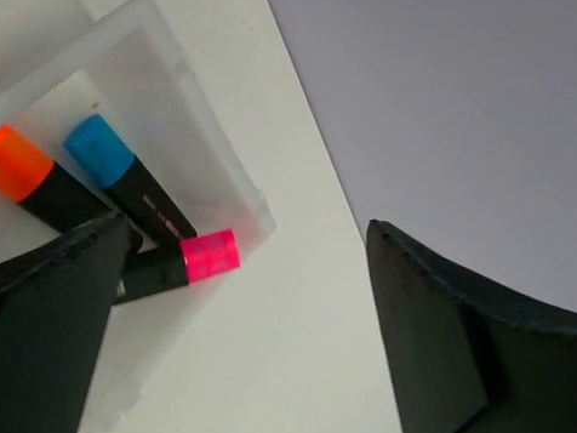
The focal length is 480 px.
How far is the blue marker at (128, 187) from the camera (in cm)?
26.7
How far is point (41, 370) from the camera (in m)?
0.099
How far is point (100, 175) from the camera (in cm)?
25.5
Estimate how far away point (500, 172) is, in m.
0.319
